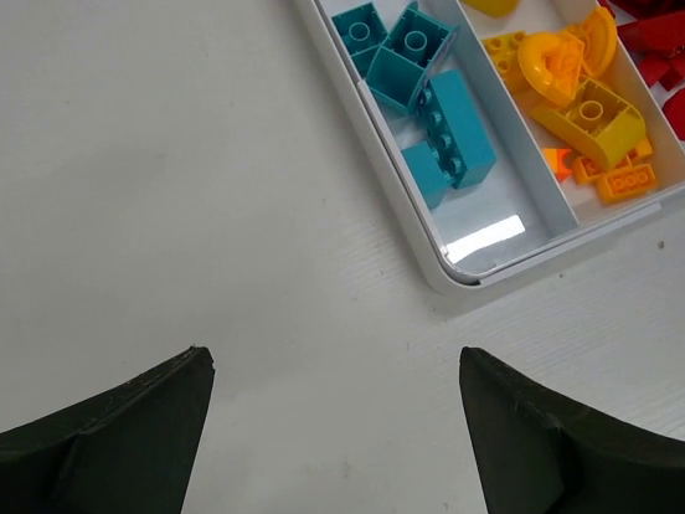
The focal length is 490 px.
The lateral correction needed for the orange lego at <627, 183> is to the right.
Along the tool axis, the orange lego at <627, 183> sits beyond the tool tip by 16.8cm.
